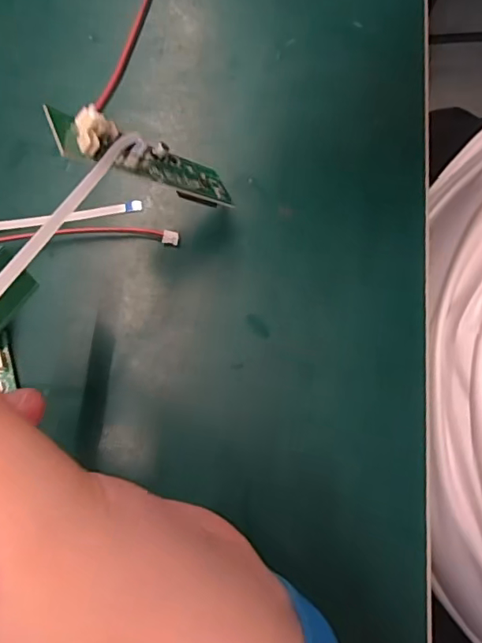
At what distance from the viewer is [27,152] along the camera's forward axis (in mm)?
246

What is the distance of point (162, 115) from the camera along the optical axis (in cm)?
24.9

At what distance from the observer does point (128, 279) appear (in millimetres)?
238

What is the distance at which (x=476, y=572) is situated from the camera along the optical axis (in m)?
0.296

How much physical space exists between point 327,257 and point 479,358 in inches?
3.91

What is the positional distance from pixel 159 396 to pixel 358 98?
0.175 m

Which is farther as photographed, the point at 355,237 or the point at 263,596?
the point at 355,237

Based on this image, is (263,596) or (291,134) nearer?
(263,596)

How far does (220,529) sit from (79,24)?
0.812 ft

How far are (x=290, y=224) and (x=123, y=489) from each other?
0.504ft

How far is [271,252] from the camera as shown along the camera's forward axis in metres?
0.243

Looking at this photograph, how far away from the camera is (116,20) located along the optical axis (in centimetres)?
25.0

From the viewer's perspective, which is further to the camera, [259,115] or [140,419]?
[259,115]

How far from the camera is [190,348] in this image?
232 mm

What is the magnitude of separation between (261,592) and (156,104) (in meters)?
0.212

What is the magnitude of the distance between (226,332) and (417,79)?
16.0 cm

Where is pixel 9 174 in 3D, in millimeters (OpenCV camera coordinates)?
(-114, -73, 246)

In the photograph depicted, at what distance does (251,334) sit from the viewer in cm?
23.4

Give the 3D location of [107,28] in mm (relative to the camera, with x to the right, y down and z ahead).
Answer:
(-69, -151, 251)

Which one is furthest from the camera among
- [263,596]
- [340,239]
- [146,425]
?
[340,239]

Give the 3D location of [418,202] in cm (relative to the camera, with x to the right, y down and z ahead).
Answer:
(8.4, -5.8, 24.8)

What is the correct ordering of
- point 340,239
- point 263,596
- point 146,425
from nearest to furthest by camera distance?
point 263,596 < point 146,425 < point 340,239

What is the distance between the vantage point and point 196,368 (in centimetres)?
23.0
